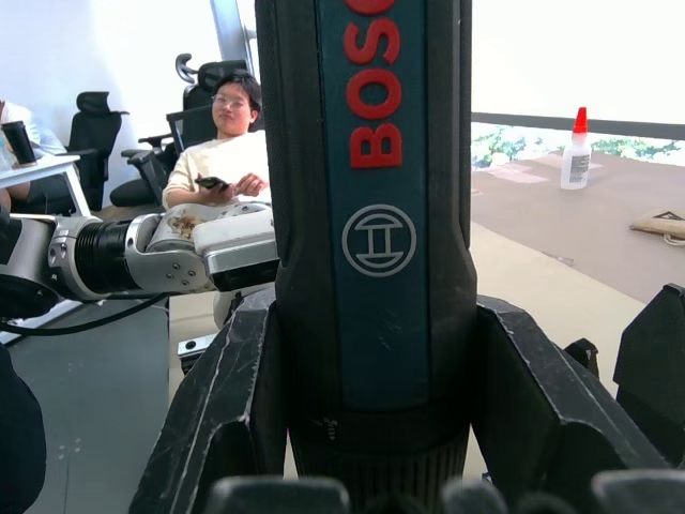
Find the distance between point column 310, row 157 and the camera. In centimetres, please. 6.5cm
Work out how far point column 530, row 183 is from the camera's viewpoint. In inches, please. 27.3in
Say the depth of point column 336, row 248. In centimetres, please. 6.7cm
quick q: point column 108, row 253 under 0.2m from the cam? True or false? false
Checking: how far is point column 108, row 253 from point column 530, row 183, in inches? 25.0in
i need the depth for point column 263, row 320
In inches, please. 2.8in
